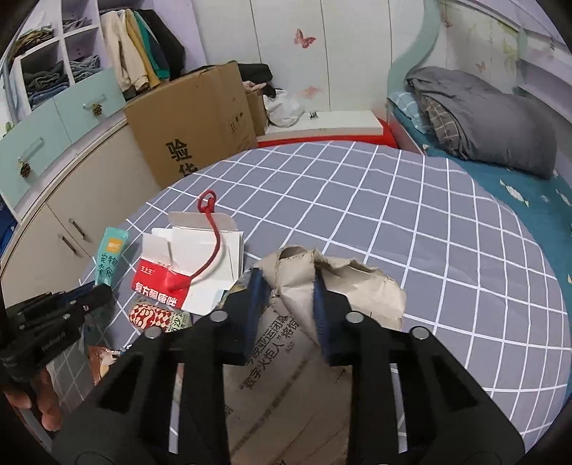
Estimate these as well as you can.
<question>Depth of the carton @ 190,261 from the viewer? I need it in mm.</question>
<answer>163 mm</answer>
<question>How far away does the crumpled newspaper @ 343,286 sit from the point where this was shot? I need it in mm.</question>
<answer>108 mm</answer>
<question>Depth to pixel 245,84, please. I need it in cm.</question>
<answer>93.1 cm</answer>
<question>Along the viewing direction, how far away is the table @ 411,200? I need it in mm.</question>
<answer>194 mm</answer>
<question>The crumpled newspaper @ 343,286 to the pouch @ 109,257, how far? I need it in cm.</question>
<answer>21.7 cm</answer>
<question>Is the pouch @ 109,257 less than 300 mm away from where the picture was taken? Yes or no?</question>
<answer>yes</answer>
